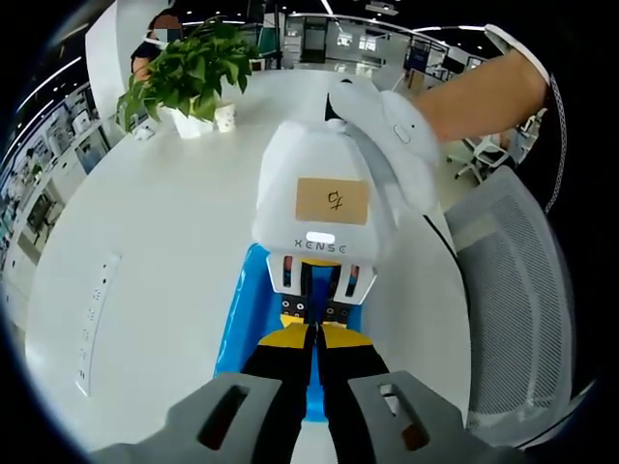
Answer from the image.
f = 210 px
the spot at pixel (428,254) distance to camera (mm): 278
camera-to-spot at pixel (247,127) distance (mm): 494
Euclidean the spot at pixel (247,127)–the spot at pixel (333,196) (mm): 546
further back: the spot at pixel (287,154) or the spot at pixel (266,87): spot at pixel (266,87)
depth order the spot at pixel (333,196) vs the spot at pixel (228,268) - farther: spot at pixel (228,268)
